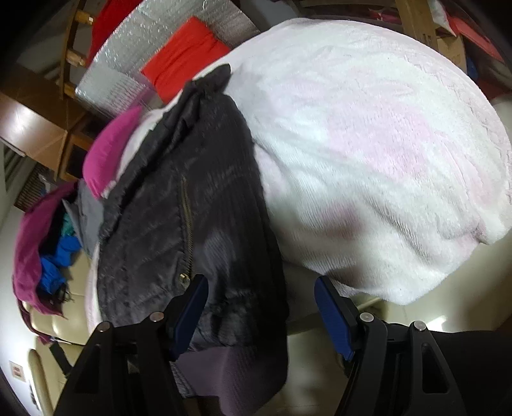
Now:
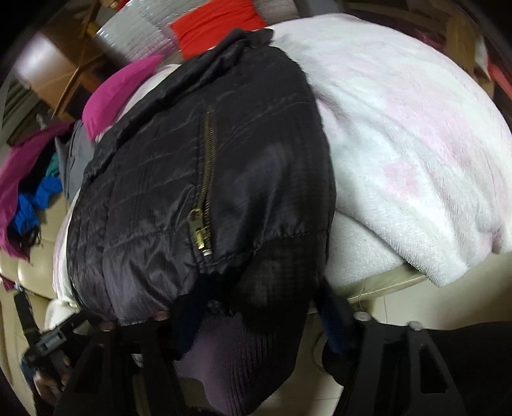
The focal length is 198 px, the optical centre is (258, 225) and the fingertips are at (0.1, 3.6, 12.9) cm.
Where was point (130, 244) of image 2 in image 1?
[147, 302]
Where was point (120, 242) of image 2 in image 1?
[140, 301]
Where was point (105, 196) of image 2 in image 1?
[121, 259]
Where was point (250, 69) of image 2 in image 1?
[206, 129]
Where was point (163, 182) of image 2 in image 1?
[161, 251]
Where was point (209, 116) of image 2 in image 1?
[183, 186]
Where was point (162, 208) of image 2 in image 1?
[164, 273]
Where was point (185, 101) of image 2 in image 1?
[164, 167]
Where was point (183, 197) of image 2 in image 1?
[177, 263]
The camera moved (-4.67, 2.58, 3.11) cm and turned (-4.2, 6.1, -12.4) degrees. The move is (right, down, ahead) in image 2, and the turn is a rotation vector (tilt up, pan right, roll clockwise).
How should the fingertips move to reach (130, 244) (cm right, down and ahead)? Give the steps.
Match in image 1: (147, 302)
Lens distortion: too large to triangulate
Estimated depth ≈ 14.7 cm
Right of the camera ≈ -11.3 cm
Down from the camera ≈ 1.7 cm
From the fingertips = (right, down, depth) - fingertips = (-11.3, 1.7, 14.7) - (0.1, 3.6, 12.9) = (-11.4, -1.9, 1.8) cm
Would the fingertips close on that exact spot? no
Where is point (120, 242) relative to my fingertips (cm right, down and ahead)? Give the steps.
Match in image 1: (140, 301)
Lens distortion: too large to triangulate
Estimated depth ≈ 15.4 cm
Right of the camera ≈ -13.2 cm
Down from the camera ≈ 1.6 cm
From the fingertips = (right, down, depth) - fingertips = (-13.2, 1.6, 15.4) - (0.1, 3.6, 12.9) = (-13.3, -2.0, 2.5) cm
Would the fingertips close on that exact spot? no
